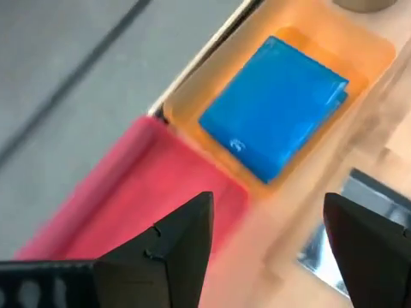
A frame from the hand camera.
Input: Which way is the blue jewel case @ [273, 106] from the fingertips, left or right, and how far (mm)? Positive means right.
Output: 28
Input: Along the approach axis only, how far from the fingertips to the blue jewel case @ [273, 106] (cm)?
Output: 28.8
